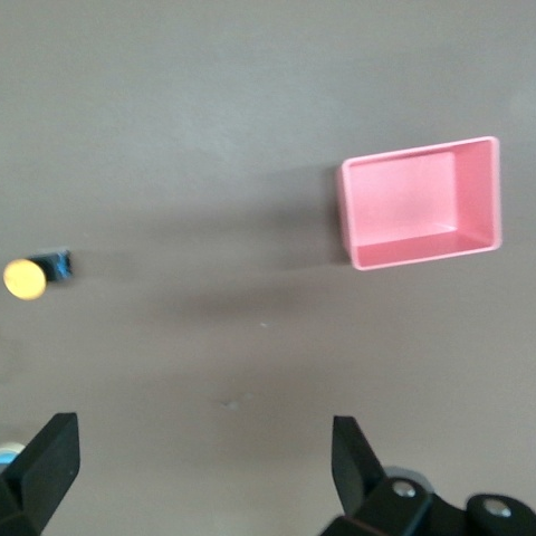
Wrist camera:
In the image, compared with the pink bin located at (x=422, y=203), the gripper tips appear lower.
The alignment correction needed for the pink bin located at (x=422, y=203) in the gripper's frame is 21.9 cm to the right and 9.6 cm up.
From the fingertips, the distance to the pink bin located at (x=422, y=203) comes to 40.5 cm.
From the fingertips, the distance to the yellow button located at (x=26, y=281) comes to 32.3 cm.
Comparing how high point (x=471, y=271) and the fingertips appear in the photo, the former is higher.
